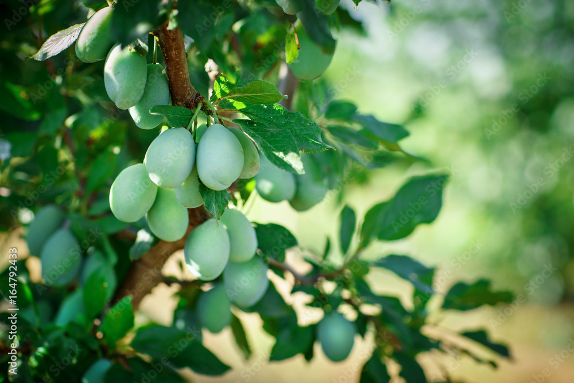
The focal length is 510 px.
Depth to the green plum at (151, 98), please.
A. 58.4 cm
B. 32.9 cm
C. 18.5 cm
B
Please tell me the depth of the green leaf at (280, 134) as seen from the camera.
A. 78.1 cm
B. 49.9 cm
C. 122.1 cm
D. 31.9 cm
D
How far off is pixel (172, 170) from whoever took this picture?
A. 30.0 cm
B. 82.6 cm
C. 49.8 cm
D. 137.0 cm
A
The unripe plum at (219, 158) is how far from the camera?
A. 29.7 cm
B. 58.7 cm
A
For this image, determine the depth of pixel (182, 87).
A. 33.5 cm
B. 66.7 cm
A
